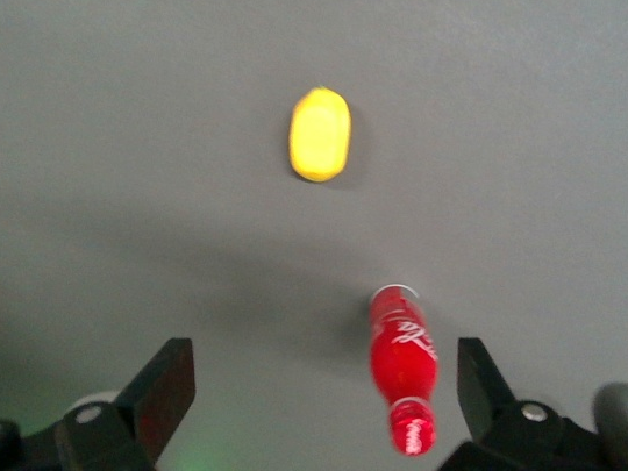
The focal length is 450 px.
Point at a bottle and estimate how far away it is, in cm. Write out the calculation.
Location: (404, 361)
Edge pixels: (371, 370), (436, 370)
Size in pixels = 436 - 371 = 65 px
True size ≈ 4.6 cm
Depth = focal length * true size / size in pixels = 450 * 4.6 / 65 = 31.8 cm
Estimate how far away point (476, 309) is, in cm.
44.4
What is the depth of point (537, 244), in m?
0.43
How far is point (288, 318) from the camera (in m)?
0.45
